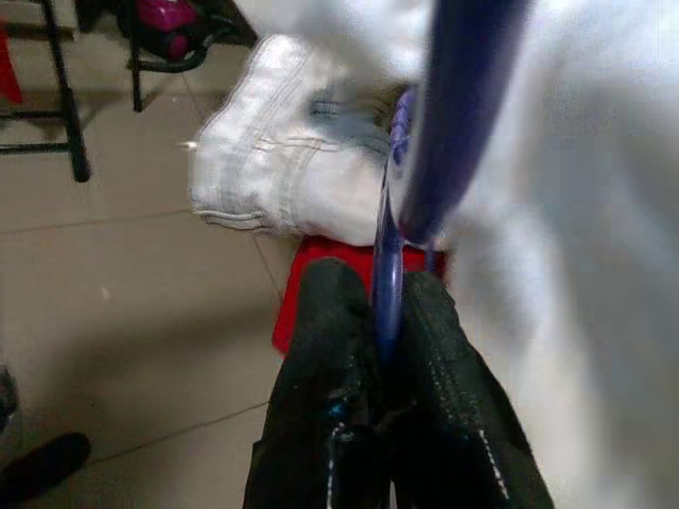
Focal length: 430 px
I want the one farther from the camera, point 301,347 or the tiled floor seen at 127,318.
tiled floor seen at 127,318
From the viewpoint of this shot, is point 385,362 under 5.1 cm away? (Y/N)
N
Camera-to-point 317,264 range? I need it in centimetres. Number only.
8.2
